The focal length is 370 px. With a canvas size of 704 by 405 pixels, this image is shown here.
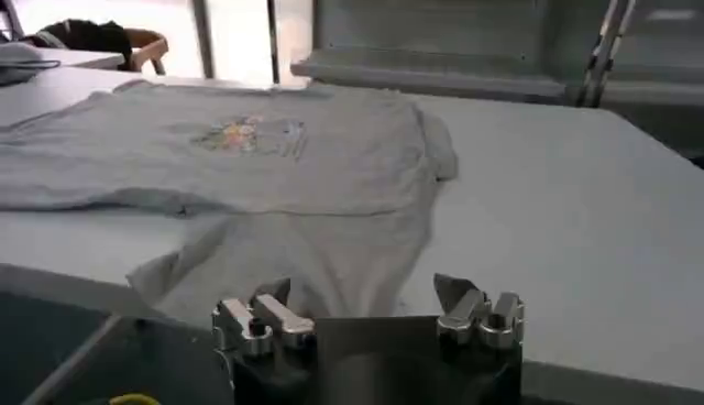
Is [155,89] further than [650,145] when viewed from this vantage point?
Yes

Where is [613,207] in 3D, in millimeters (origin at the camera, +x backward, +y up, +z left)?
(-353, 2, -251)

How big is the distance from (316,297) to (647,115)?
1.710m

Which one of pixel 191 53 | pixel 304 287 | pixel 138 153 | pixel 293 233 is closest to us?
pixel 304 287

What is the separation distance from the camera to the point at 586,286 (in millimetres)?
255

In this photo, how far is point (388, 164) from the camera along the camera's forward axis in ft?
1.351

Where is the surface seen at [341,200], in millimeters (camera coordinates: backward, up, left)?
(-341, 8, 14)

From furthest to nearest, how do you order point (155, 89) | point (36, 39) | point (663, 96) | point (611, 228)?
point (36, 39)
point (663, 96)
point (155, 89)
point (611, 228)

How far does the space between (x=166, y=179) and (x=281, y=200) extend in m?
0.128

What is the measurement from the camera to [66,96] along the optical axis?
638 mm

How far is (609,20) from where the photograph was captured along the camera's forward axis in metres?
0.950

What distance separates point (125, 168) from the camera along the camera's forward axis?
1.266ft

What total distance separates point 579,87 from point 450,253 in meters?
1.057

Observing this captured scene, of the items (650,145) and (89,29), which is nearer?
(650,145)

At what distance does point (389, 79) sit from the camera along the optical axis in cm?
121.2

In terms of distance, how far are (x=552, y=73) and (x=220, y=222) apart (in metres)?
1.320

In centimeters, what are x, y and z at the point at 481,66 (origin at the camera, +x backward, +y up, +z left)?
(-129.9, 51.1, -44.7)

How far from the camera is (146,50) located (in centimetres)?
154.6

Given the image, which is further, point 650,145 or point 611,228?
point 650,145

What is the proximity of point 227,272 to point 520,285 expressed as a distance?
0.680 feet

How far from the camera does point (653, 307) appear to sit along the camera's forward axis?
239 millimetres

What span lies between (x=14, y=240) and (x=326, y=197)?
249mm

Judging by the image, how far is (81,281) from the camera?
0.819 ft
